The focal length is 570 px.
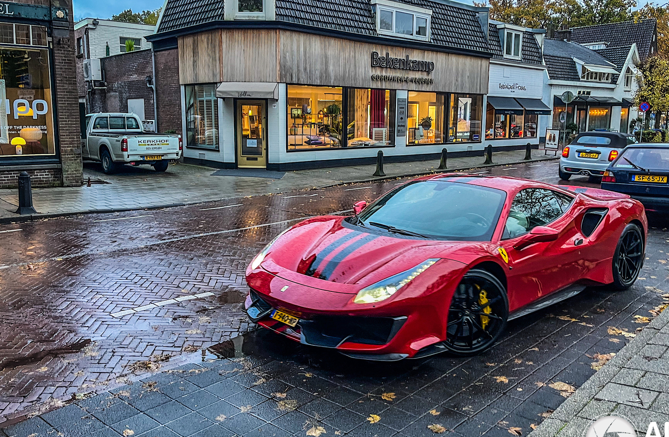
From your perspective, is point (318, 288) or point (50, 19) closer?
point (318, 288)

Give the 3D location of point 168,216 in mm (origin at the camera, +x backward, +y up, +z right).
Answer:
(-12056, 41, -3482)

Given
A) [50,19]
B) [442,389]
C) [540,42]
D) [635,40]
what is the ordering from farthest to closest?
[635,40] > [540,42] > [50,19] > [442,389]

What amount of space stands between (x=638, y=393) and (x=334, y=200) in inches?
427

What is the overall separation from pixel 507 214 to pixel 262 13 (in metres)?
16.4

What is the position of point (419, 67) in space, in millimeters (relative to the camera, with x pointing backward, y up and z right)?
(-24809, 6528, 3660)

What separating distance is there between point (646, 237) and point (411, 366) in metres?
4.04

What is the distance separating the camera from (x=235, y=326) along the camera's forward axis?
5.47m

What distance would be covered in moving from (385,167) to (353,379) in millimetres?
18428

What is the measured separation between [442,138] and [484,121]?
368cm

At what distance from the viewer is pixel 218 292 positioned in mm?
6557

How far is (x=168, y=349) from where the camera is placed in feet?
16.2

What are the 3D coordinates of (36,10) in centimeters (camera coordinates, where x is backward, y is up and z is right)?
(-1475, 533, -765)

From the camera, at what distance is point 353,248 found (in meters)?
4.80

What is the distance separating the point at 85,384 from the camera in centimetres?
427

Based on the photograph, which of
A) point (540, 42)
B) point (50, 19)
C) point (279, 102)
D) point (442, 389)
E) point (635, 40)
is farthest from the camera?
point (635, 40)

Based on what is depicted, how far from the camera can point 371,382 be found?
167 inches

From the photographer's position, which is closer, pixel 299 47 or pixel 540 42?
pixel 299 47

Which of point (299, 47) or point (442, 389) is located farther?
point (299, 47)

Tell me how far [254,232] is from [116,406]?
6390 mm

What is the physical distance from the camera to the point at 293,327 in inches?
175

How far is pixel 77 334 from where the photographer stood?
5264 mm

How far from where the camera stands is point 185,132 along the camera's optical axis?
74.5 ft
